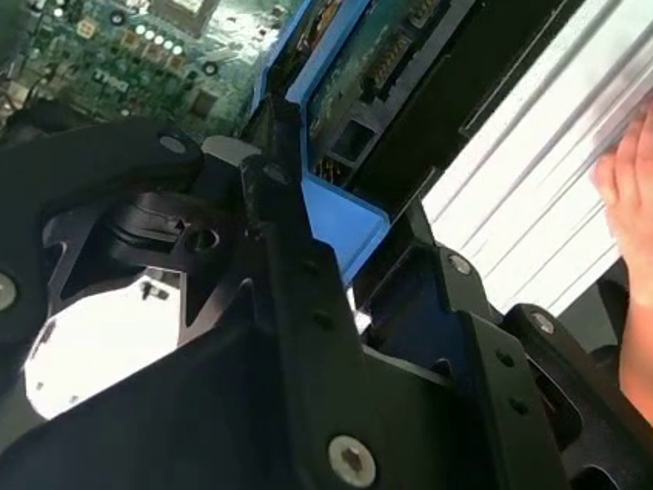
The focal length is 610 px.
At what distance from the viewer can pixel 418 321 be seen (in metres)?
0.117

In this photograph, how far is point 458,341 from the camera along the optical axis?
10.1 centimetres

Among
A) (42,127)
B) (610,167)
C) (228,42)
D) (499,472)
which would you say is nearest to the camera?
(499,472)

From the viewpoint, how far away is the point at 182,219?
0.351 feet

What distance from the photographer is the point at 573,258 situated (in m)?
0.587

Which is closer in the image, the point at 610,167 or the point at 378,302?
the point at 378,302

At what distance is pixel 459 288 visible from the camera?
0.117 meters

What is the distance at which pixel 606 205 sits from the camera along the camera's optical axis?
1.749ft

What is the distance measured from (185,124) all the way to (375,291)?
37.2cm

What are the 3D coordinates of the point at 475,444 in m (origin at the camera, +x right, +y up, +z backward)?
(0.019, -0.026, -0.082)

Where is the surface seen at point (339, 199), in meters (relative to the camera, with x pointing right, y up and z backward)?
(0.002, 0.009, -0.119)

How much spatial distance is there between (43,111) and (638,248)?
483mm

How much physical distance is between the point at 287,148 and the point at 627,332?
61.4cm

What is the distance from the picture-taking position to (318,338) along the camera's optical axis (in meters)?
0.078

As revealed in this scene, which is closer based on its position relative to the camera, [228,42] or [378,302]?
[378,302]

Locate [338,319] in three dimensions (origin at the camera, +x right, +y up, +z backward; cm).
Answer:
(0.1, -1.0, -8.3)

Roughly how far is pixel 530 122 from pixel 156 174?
45.7 centimetres

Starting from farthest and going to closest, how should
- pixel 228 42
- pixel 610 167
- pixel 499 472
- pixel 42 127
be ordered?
pixel 610 167, pixel 228 42, pixel 42 127, pixel 499 472

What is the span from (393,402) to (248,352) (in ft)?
0.068

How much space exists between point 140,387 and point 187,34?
406 millimetres

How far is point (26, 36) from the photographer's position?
425 mm

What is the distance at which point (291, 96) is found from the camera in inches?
6.14

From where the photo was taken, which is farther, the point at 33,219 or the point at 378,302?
the point at 378,302
